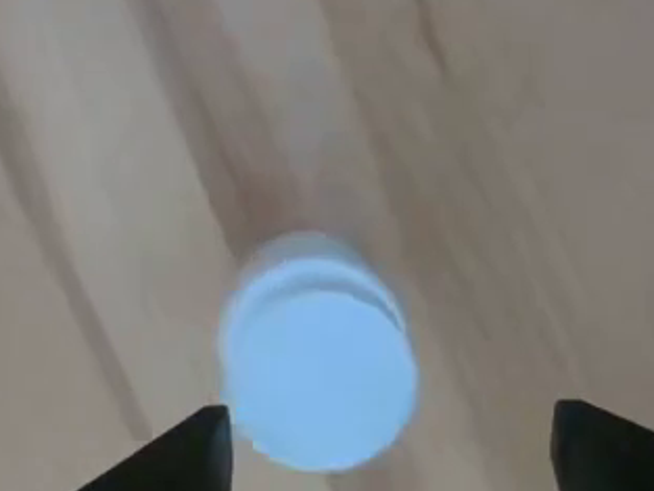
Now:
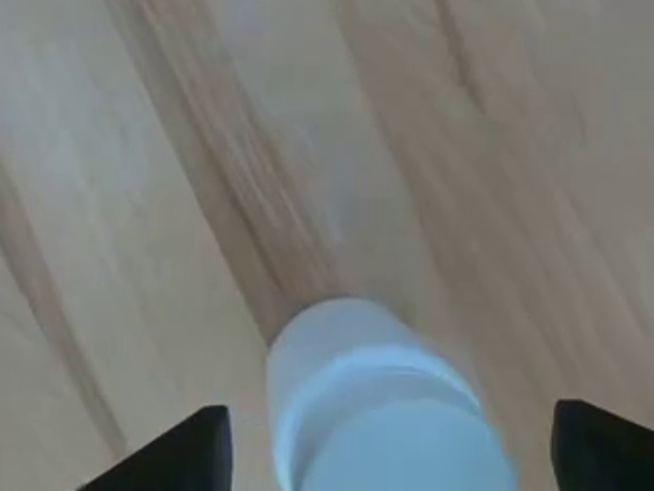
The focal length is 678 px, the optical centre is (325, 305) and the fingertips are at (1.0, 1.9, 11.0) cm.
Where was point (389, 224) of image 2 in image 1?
[352, 167]
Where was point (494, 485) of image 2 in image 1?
[394, 371]
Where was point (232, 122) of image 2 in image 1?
[219, 74]
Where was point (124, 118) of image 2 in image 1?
[125, 69]
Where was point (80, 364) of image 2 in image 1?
[70, 275]
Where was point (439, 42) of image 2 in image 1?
[409, 9]
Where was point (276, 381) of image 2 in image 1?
[236, 293]
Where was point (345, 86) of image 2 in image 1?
[320, 45]
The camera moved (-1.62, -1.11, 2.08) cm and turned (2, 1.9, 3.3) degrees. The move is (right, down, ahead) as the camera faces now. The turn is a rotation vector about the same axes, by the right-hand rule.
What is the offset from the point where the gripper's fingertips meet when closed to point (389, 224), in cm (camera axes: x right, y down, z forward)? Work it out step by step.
In image 1: (352, 167)
Lens distortion: small
Corrected for the turn = (352, 167) rotated by (-2, -1.9, -3.3) degrees = (322, 191)
Disparity in x = 322 - 389 = -67 px
Pixels from centre = 322 - 325 = -3 px
Depth = (focal length × move right - pixels from centre × move ahead) / disparity = (678 × (-1.62) - (-3) × 2.08) / (-67) = (-1098.36 - (-6.24)) / (-67) = -1092.12 / (-67) = 16.3 cm
Right of the camera = (x - centre x) × depth / focal length = (389 - 325) × 16.3 / 678 = 1.5 cm
Down from the camera = (y - centre y) × depth / focal length = (224 - 305) × 16.3 / 678 = -1.9 cm
Offset = (right, down, depth) - fingertips = (1.5, -1.9, 16.3) - (1.0, 1.9, 11.0) = (0.5, -3.8, 5.3) cm
Between the fingers? no
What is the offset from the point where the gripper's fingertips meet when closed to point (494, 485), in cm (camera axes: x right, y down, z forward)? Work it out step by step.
In image 1: (394, 371)
Lens distortion: small
Corrected for the turn = (394, 371) rotated by (-2, -1.9, -3.3) degrees = (376, 391)
Disparity in x = 376 - 494 = -118 px
Pixels from centre = 376 - 325 = 51 px
Depth = (focal length × move right - pixels from centre × move ahead) / disparity = (678 × (-1.62) - 51 × 2.08) / (-118) = (-1098.36 - 106.08) / (-118) = -1204.44 / (-118) = 10.2 cm
Right of the camera = (x - centre x) × depth / focal length = (494 - 325) × 10.2 / 678 = 2.5 cm
Down from the camera = (y - centre y) × depth / focal length = (485 - 305) × 10.2 / 678 = 2.7 cm
Offset = (right, down, depth) - fingertips = (2.5, 2.7, 10.2) - (1.0, 1.9, 11.0) = (1.5, 0.8, -0.8) cm
Between the fingers? yes
